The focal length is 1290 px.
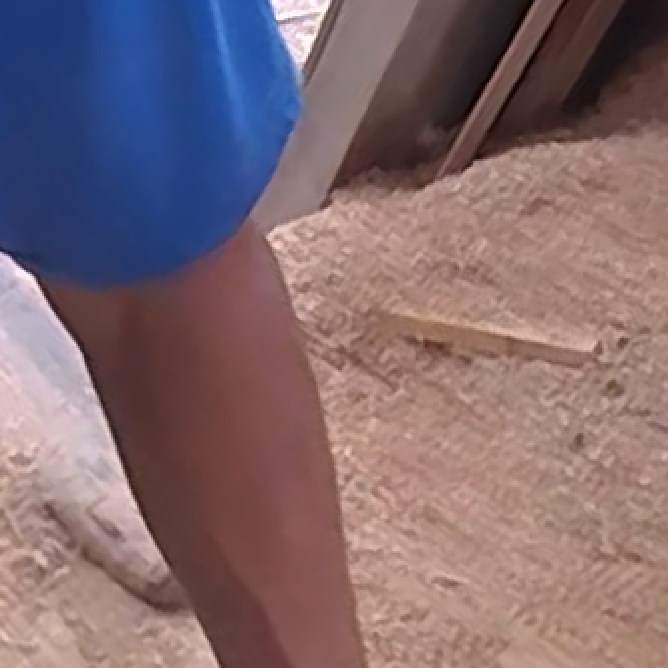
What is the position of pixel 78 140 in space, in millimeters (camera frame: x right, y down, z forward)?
(-68, -51, 339)

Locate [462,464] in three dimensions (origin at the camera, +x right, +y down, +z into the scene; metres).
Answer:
(0.097, 0.098, 0.994)

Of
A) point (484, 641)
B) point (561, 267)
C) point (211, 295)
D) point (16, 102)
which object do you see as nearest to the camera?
point (16, 102)

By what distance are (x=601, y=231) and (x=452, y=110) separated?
0.357m

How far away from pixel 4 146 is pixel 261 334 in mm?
142

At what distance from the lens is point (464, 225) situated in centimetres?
109.5

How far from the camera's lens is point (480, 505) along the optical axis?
0.937m

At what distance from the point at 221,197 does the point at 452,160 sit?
90.0 cm

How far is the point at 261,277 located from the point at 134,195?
8.3 cm

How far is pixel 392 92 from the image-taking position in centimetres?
132.1

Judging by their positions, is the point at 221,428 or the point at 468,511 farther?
the point at 468,511

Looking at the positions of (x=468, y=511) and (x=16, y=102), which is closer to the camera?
(x=16, y=102)

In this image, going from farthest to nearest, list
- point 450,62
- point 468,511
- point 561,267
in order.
point 450,62 → point 561,267 → point 468,511

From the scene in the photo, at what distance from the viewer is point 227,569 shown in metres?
0.473

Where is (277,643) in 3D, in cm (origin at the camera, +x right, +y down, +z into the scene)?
(-2.0, 11.0, 47.4)

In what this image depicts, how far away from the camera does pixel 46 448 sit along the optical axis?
65.0 cm

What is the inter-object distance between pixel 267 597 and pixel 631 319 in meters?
0.593

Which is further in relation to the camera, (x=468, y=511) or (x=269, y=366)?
(x=468, y=511)

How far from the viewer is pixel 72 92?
331mm

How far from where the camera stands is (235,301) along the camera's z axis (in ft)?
1.429

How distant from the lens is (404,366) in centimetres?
106.5

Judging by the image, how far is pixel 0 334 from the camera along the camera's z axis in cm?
70.1

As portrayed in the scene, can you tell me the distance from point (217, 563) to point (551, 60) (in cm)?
89.9
